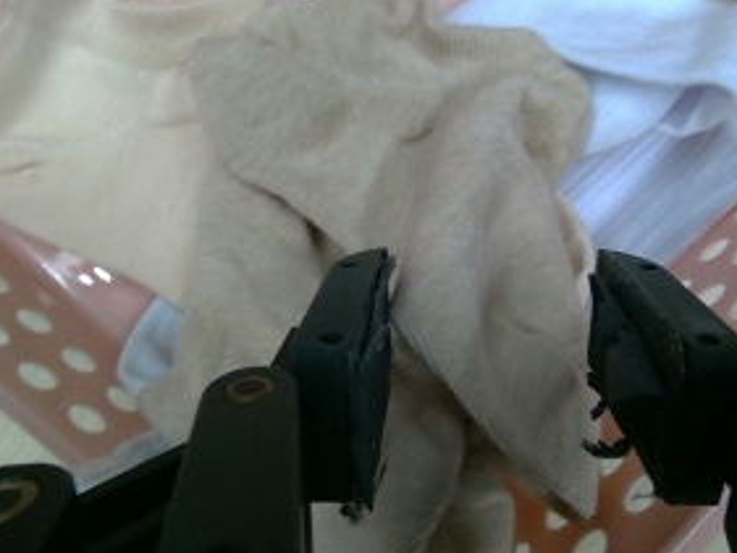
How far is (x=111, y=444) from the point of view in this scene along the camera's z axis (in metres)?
0.141

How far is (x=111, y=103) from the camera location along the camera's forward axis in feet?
0.562

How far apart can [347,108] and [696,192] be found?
10.2 centimetres

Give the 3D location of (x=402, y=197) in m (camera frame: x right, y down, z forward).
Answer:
(0.008, -0.017, 0.126)

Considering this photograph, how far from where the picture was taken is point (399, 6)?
148 millimetres

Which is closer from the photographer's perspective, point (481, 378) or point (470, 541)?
point (481, 378)

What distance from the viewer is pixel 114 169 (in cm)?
17.1

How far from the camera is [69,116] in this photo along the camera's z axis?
0.172m

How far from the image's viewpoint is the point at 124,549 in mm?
65

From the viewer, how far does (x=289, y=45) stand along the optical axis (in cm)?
15.2

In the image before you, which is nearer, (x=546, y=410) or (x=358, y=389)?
(x=358, y=389)

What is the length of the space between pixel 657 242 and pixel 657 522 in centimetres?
8.9

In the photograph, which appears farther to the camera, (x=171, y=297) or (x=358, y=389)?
(x=171, y=297)

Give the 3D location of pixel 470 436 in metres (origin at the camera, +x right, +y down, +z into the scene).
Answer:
(0.018, 0.028, 0.099)

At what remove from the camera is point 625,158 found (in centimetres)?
15.6

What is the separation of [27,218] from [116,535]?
133 millimetres

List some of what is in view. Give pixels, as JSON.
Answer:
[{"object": "beige sock", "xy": [413, 203]}]

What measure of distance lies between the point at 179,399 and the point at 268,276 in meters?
0.034
